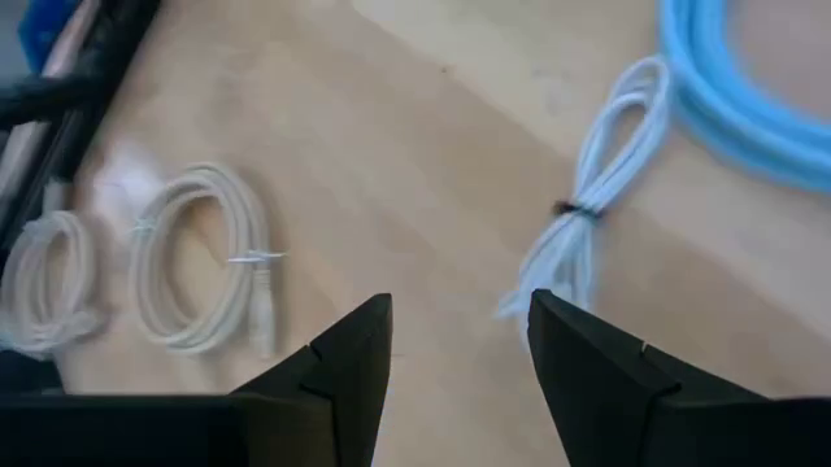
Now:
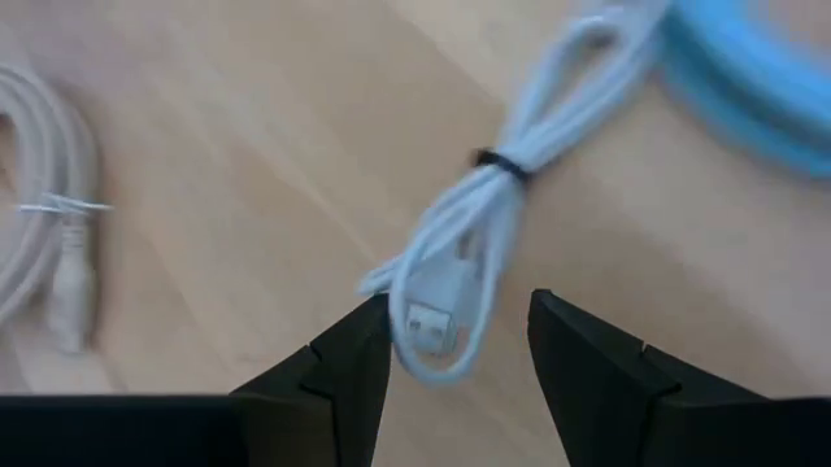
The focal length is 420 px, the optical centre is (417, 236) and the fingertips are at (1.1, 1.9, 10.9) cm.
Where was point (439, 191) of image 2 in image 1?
[534, 236]
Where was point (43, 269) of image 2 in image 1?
[243, 303]
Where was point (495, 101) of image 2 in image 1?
[563, 158]
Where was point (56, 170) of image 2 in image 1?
[248, 232]
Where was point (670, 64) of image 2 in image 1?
[689, 119]
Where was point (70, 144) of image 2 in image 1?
[251, 211]
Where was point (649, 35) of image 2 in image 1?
[667, 100]
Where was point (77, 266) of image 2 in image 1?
[266, 299]
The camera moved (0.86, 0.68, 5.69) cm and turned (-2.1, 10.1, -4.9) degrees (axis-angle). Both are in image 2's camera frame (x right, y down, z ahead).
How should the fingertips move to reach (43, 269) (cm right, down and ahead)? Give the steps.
Same point in image 1: (243, 303)
Lens distortion: small
Corrected for the turn = (243, 303) rotated by (2.1, -10.1, 4.9) degrees = (144, 273)
Disparity in x = 144 - 43 = 101 px
Pixels from centre = 144 - 417 = -273 px
Depth = (focal length × move right - pixels from centre × move ahead) / disparity = (420 × 0.86 - (-273) × 5.69) / 101 = (361.2 - (-1553.37)) / 101 = 1914.57 / 101 = 19.0 cm
Right of the camera ≈ -17.2 cm
Down from the camera ≈ 1.5 cm
Offset = (right, down, depth) - fingertips = (-17.2, 1.5, 19.0) - (1.1, 1.9, 10.9) = (-18.3, -0.4, 8.1) cm
If I closed now, would that point be between the fingertips? no
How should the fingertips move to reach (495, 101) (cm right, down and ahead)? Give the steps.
Same point in image 1: (563, 158)
Lens distortion: small
Corrected for the turn = (563, 158) rotated by (2.1, -10.1, 4.9) degrees = (491, 155)
Disparity in y = 155 - 101 = 54 px
Pixels from centre = 155 - 236 = -81 px
Depth = (focal length × move down - pixels from centre × move ahead) / disparity = (420 × 0.68 - (-81) × 5.69) / 54 = (285.6 - (-460.89)) / 54 = 746.49 / 54 = 13.8 cm
Right of the camera = (x - centre x) × depth / focal length = (495 - 417) × 13.8 / 420 = 2.6 cm
Down from the camera = (y - centre y) × depth / focal length = (101 - 236) × 13.8 / 420 = -4.4 cm
Offset = (right, down, depth) - fingertips = (2.6, -4.4, 13.8) - (1.1, 1.9, 10.9) = (1.5, -6.3, 2.9) cm
If I closed now, would that point be between the fingertips? no
